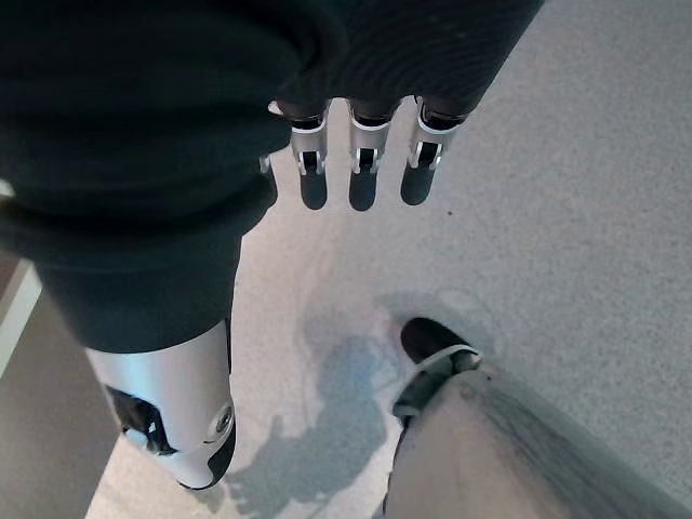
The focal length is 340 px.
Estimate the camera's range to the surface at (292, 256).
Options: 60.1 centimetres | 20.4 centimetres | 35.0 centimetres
60.1 centimetres
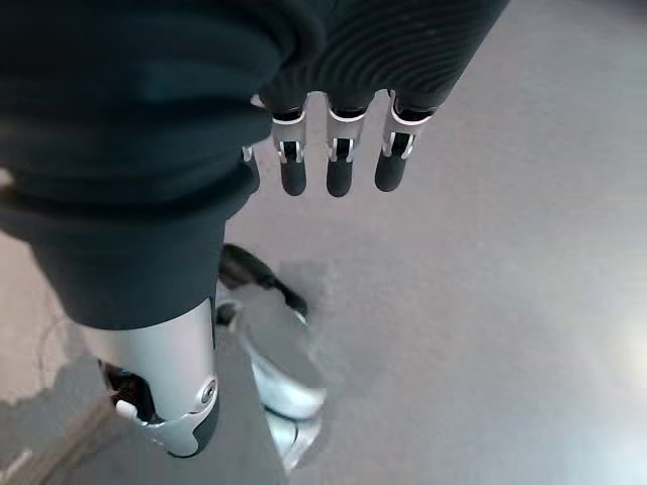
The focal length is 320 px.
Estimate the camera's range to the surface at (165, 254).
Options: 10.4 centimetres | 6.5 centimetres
6.5 centimetres
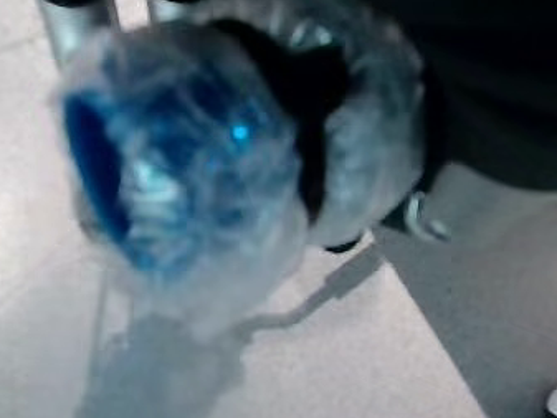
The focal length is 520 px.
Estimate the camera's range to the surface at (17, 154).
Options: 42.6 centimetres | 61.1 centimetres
42.6 centimetres
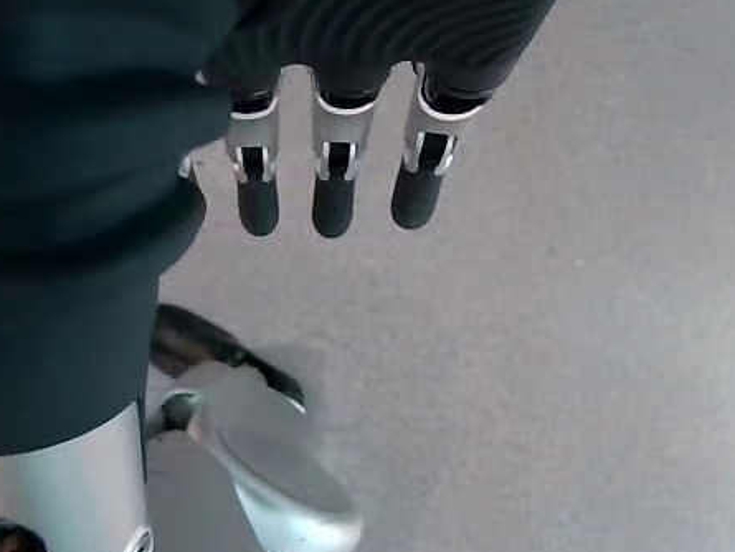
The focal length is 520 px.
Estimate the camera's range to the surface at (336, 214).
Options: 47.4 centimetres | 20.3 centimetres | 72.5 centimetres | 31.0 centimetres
20.3 centimetres
